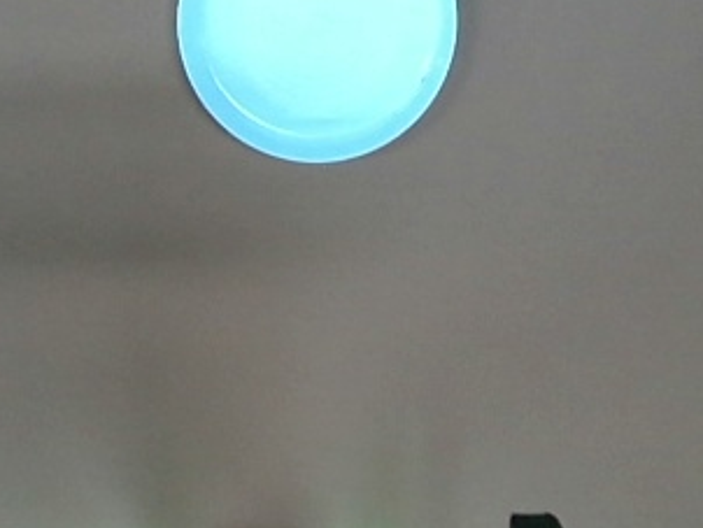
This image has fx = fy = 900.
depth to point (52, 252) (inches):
26
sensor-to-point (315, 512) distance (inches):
29
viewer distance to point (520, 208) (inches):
26
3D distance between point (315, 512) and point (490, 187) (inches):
12
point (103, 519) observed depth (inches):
29
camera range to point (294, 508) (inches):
29
